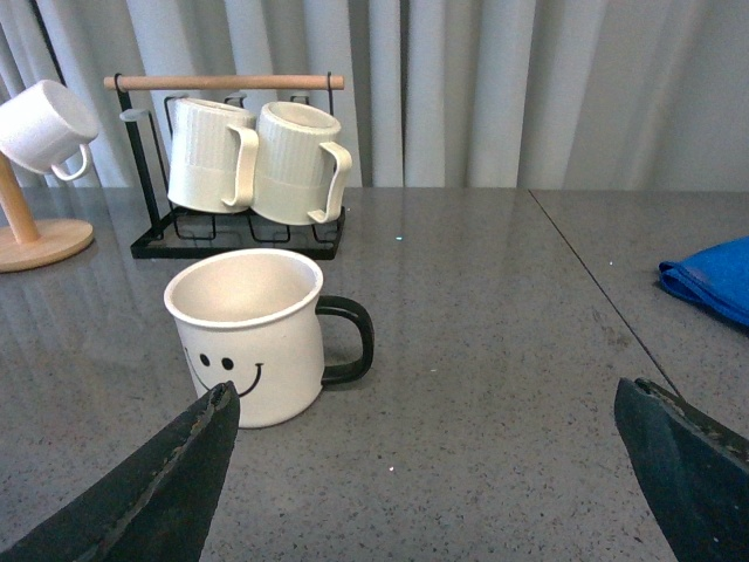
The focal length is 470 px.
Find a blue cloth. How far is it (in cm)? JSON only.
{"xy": [714, 278], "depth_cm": 41.0}
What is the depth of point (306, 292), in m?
0.312
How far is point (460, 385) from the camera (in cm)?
33.1
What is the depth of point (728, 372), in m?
0.338
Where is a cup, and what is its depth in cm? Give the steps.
Position in the image: (247, 330)
Endpoints: (187, 361), (350, 301)
Size in pixels = sqrt((350 - 187)**2 + (361 - 301)**2) = 174 px
Physical size ~ 10.3 cm
Depth = focal length * physical size / size in pixels = 470 * 10.3 / 174 = 27.8 cm
